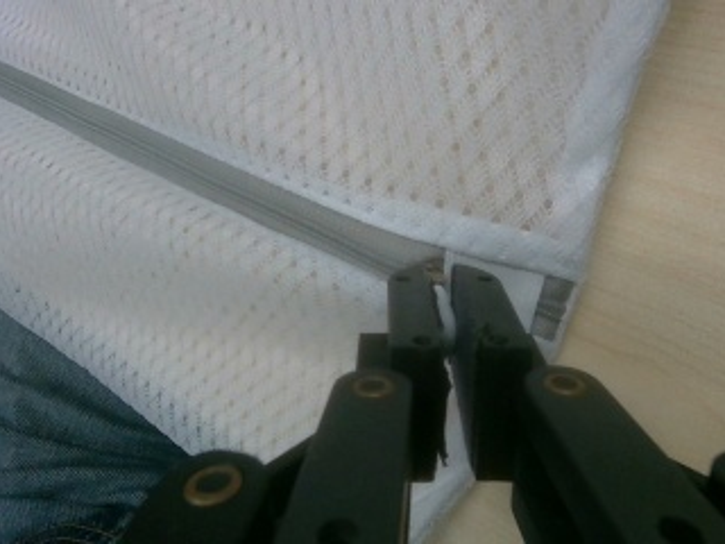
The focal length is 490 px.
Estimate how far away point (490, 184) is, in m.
0.144
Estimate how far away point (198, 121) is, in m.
0.197
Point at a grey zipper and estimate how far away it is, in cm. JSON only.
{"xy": [368, 245], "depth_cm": 16.6}
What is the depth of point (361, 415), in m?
0.065
